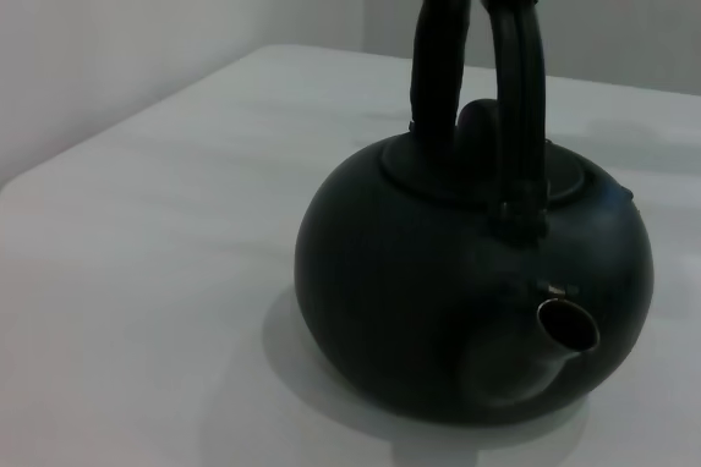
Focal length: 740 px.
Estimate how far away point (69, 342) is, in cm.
32.6
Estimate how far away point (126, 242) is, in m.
0.403
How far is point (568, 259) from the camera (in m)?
0.231
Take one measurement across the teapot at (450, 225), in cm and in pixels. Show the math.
Real size ~ 11.6 cm
Edges: (298, 302), (583, 159)
Apparent size = sqrt((583 - 298)**2 + (302 - 159)**2) = 319 px
